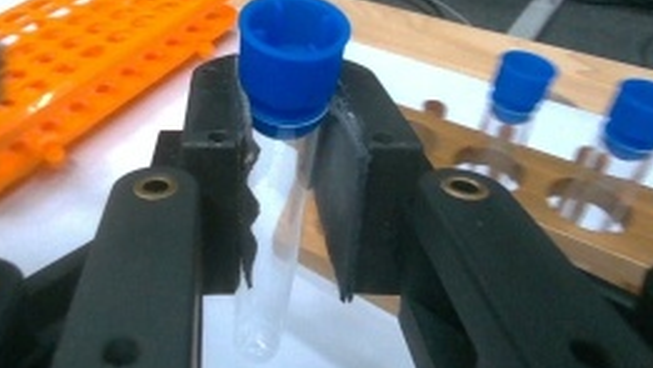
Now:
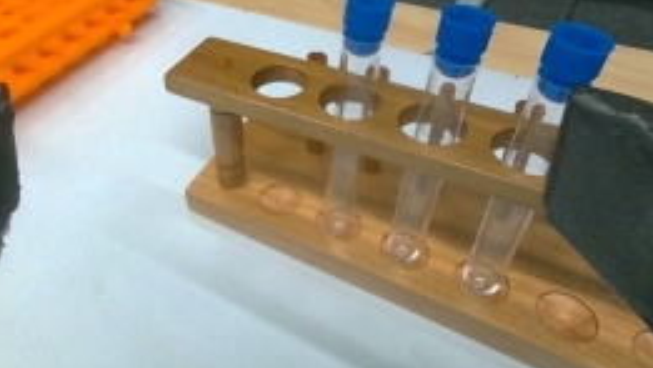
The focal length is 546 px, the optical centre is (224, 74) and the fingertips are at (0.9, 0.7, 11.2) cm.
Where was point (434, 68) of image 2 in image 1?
[598, 144]
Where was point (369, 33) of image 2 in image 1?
[523, 103]
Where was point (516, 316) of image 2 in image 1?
out of view
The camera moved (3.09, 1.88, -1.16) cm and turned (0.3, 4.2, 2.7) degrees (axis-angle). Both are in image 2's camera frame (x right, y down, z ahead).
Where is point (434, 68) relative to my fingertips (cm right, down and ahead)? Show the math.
Match in image 1: (598, 144)
Lens distortion: small
Without the rotation = (598, 144) rotated by (-0.3, -4.2, -2.7) degrees = (545, 128)
Parallax in x = 545 - 434 = 111 px
Pixels from centre = 545 - 224 = 321 px
Depth = (focal length × move right - pixels from centre × move ahead) / parallax = (546 × 3.09 - 321 × (-1.16)) / 111 = (1687.14 - (-372.36)) / 111 = 2059.5 / 111 = 18.6 cm
Right of the camera = (x - centre x) × depth / focal length = (434 - 224) × 18.6 / 546 = 7.2 cm
Down from the camera = (y - centre y) × depth / focal length = (68 - 74) × 18.6 / 546 = -0.2 cm
Offset = (right, down, depth) - fingertips = (7.2, -0.2, 18.6) - (0.9, 0.7, 11.2) = (6.3, -0.9, 7.4) cm
Between the fingers? no
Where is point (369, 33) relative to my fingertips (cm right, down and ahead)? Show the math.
Match in image 1: (523, 103)
Lens distortion: small
Without the rotation = (523, 103) rotated by (-0.3, -4.2, -2.7) degrees = (474, 92)
Parallax in x = 474 - 369 = 105 px
Pixels from centre = 474 - 224 = 250 px
Depth = (focal length × move right - pixels from centre × move ahead) / parallax = (546 × 3.09 - 250 × (-1.16)) / 105 = (1687.14 - (-290)) / 105 = 1977.14 / 105 = 18.8 cm
Right of the camera = (x - centre x) × depth / focal length = (369 - 224) × 18.8 / 546 = 5.0 cm
Down from the camera = (y - centre y) × depth / focal length = (33 - 74) × 18.8 / 546 = -1.4 cm
Offset = (right, down, depth) - fingertips = (5.0, -1.4, 18.8) - (0.9, 0.7, 11.2) = (4.1, -2.1, 7.6) cm
Between the fingers? no
